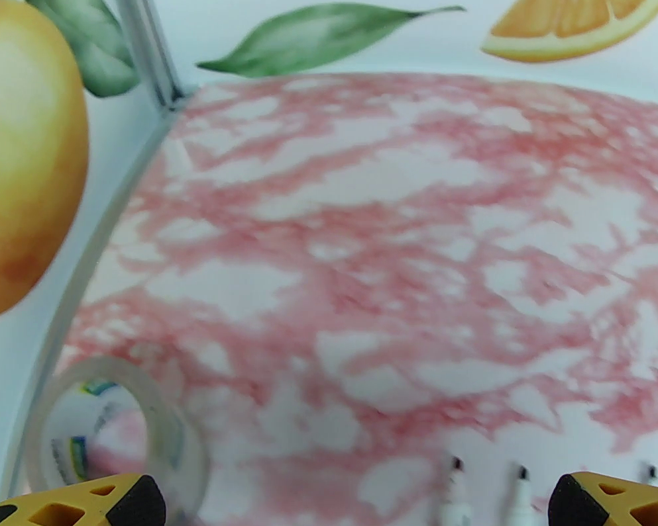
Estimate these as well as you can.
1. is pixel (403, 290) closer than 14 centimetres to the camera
No.
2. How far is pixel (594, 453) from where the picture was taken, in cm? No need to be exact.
Roughly 19 centimetres from the viewpoint.
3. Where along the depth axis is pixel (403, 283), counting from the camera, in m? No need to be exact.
It's roughly 0.28 metres from the lens.
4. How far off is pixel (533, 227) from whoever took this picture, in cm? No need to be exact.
Approximately 29 centimetres.
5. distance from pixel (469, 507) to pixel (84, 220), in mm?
~418 millimetres
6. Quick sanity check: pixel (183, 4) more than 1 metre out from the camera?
No.
